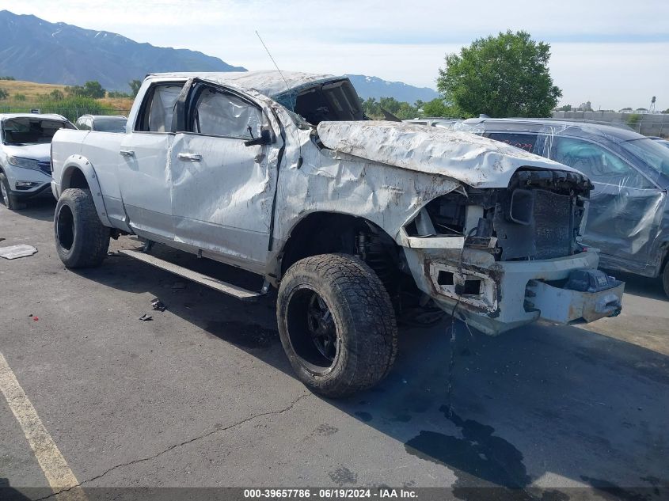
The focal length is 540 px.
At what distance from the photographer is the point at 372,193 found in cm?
338

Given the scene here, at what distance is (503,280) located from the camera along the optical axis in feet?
10.1

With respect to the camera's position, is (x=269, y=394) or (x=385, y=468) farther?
(x=269, y=394)

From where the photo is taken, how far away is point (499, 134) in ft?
24.0

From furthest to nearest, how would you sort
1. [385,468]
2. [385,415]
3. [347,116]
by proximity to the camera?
1. [347,116]
2. [385,415]
3. [385,468]

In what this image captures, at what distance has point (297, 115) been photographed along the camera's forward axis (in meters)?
4.05

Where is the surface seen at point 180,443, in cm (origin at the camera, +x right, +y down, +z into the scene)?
(-89, 112, 315)

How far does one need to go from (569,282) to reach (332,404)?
1721 millimetres

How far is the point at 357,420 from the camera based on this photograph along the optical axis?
3.46 m

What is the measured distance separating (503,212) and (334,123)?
4.11 ft

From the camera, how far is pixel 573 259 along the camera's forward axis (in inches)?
139

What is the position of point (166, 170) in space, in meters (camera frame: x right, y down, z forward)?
(-1.48, -0.71, 4.81)

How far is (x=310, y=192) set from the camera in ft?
12.1

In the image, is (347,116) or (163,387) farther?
(347,116)

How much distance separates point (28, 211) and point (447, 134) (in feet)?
29.5

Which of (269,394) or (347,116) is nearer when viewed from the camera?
(269,394)

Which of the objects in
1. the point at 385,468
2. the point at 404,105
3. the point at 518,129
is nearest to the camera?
the point at 385,468

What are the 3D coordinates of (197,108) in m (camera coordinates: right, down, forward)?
(-1.19, -1.24, 4.73)

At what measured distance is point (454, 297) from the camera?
10.4 ft

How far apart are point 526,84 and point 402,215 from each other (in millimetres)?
21432

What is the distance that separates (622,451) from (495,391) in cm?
89

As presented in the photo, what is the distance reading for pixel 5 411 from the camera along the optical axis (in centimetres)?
340

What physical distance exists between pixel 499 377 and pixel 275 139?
96.1 inches
